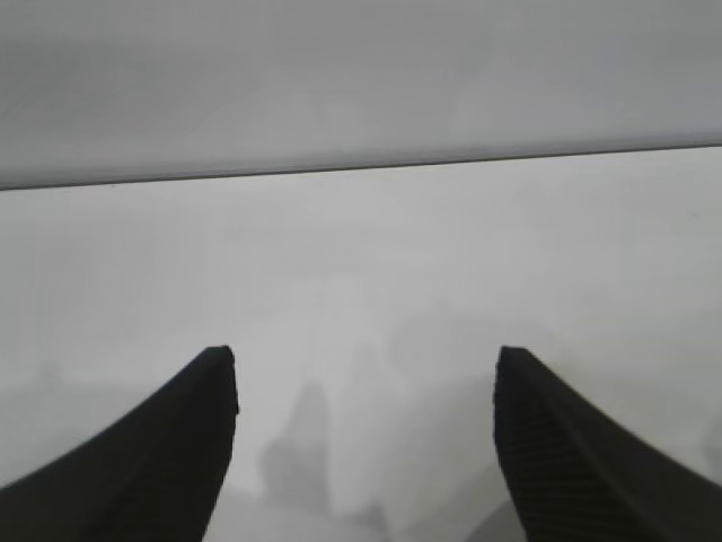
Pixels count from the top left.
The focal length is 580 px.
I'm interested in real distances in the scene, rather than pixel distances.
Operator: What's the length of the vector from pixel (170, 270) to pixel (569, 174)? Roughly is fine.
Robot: It's about 10 in.
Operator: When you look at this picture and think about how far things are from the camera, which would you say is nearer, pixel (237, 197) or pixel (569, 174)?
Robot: Pixel (237, 197) is the nearer one.
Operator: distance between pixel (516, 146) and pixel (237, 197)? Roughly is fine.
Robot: Looks like 7 in.
